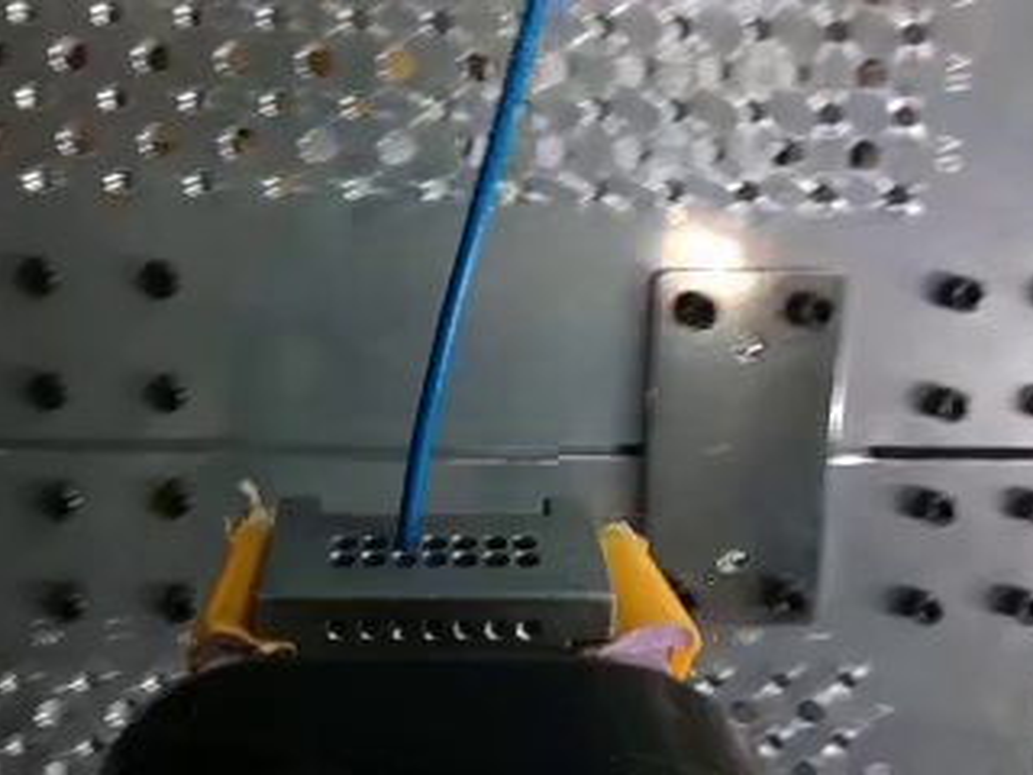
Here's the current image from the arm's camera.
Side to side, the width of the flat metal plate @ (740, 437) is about 5.1 cm.
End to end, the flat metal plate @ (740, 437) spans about 9.9 cm.
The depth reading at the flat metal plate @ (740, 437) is 26.3 cm.
